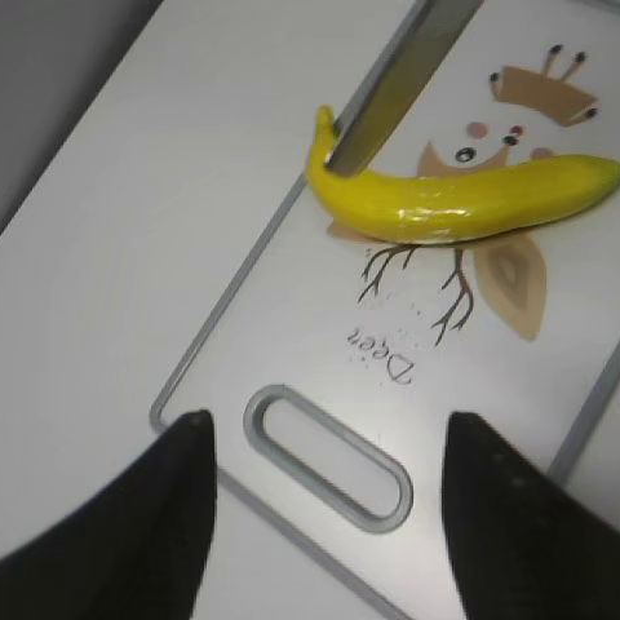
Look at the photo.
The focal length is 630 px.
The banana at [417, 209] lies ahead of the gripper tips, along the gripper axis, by 23.7 centimeters.
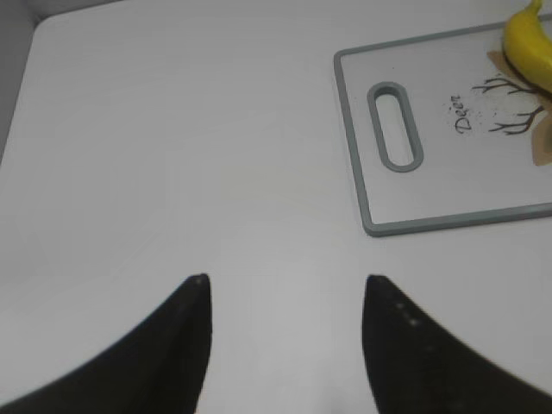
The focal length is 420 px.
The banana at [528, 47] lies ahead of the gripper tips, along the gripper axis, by 32.3 centimeters.
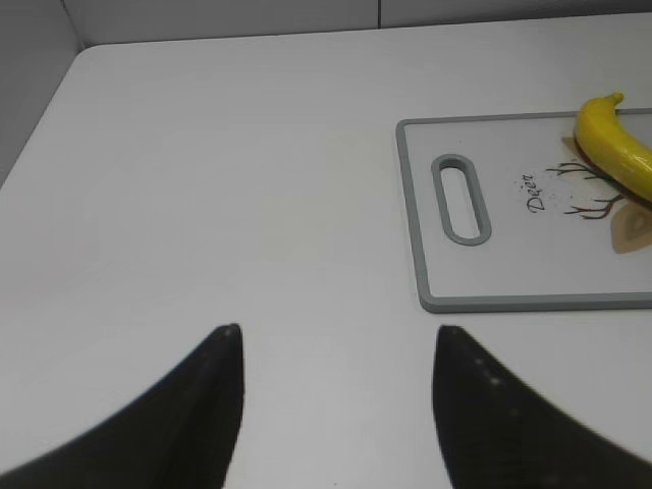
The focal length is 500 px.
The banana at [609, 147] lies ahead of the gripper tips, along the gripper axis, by 33.9 centimeters.
